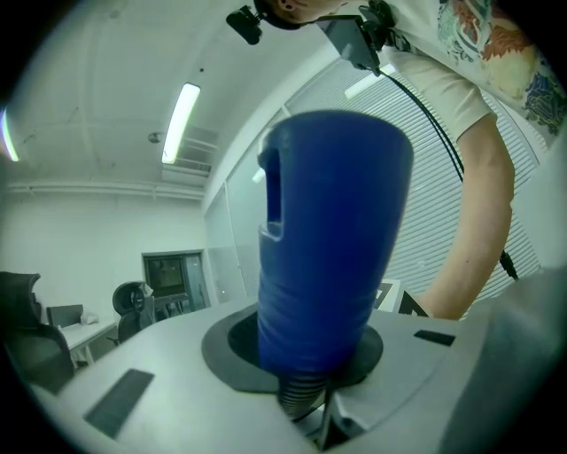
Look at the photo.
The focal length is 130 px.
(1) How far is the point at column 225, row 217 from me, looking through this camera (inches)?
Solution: The depth is 75.7 in.
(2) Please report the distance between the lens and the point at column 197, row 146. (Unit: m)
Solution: 2.141 m, roughly.
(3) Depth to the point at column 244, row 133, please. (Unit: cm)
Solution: Its depth is about 164.3 cm.
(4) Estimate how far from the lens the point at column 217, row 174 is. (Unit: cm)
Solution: Roughly 224.1 cm.
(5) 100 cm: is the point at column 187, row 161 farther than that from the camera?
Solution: Yep
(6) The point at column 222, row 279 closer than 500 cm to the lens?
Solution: Yep
